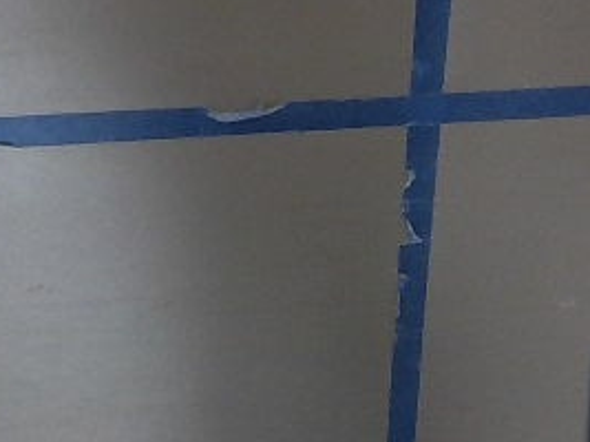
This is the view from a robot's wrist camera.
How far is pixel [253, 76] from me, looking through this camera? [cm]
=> I'd estimate 29.3 cm.
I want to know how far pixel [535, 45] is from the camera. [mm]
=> About 301 mm from the camera.
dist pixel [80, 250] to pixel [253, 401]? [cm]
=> Close to 8.2 cm.
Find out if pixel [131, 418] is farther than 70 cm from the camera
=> no
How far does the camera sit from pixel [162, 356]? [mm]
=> Roughly 338 mm.
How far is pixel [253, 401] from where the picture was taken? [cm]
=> The camera is 35.3 cm from pixel [253, 401].
